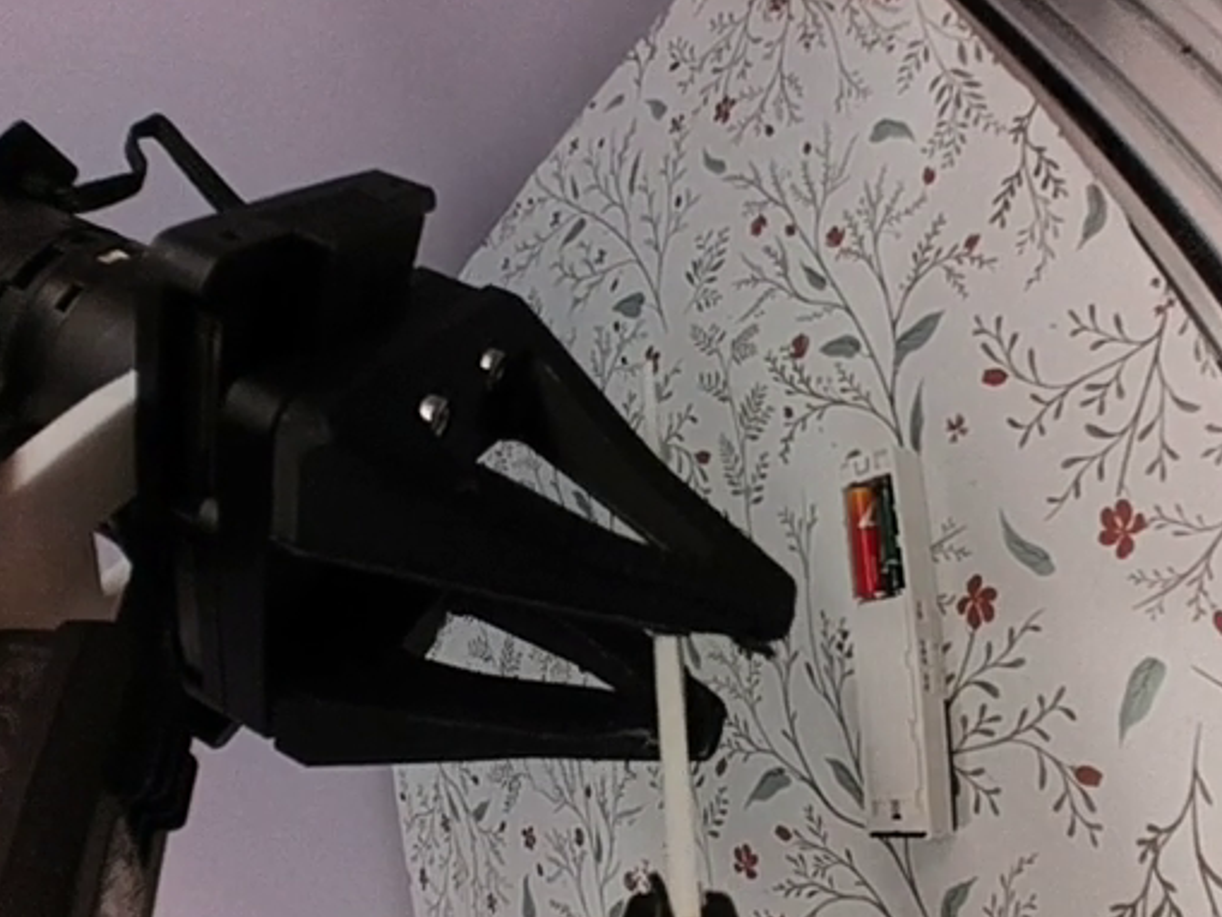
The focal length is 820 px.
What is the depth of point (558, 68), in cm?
61.5
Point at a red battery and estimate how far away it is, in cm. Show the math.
Location: (863, 514)
Edge pixels: (861, 485), (870, 597)
Apparent size = sqrt((870 - 861)^2 + (597 - 485)^2) = 112 px
Real size: about 4.5 cm
Depth = focal length * real size / apparent size = 820 * 4.5 / 112 = 32.9 cm
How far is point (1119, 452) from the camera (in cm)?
25.8
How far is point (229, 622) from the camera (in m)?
0.118
